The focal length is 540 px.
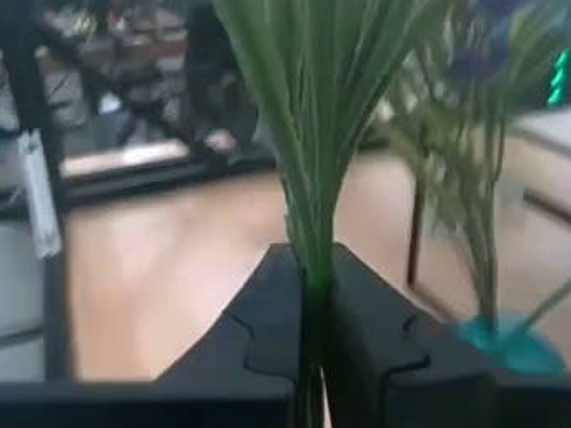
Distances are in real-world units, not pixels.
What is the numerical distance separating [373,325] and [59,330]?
1.487ft

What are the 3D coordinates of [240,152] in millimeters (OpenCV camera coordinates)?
(-63, -86, 744)

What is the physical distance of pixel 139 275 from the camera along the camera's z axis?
541mm

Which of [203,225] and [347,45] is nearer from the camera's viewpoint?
[347,45]

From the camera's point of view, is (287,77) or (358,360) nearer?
(358,360)

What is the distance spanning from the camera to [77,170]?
2.417 ft

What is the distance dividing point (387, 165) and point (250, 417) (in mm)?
743

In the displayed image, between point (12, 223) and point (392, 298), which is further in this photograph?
point (12, 223)

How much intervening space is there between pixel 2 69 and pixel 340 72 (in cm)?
58.9

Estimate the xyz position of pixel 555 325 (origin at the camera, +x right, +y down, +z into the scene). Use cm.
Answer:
(21.8, 9.0, 45.6)

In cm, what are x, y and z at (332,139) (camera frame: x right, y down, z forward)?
(0.8, -1.4, 9.9)

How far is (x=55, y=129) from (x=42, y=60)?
0.082 meters

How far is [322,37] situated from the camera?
0.310 ft

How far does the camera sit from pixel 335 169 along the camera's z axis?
0.328ft

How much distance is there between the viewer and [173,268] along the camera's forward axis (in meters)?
0.548

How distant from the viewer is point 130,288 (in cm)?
52.1

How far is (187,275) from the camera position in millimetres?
538

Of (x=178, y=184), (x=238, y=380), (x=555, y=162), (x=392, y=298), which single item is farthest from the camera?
(x=178, y=184)

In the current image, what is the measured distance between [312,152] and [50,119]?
0.599m

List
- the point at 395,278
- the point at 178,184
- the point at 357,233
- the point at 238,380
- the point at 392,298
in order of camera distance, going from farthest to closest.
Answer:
the point at 178,184, the point at 357,233, the point at 395,278, the point at 392,298, the point at 238,380

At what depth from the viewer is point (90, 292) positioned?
51.8cm

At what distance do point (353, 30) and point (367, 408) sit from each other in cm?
6.3

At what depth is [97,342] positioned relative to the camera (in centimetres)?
45.5
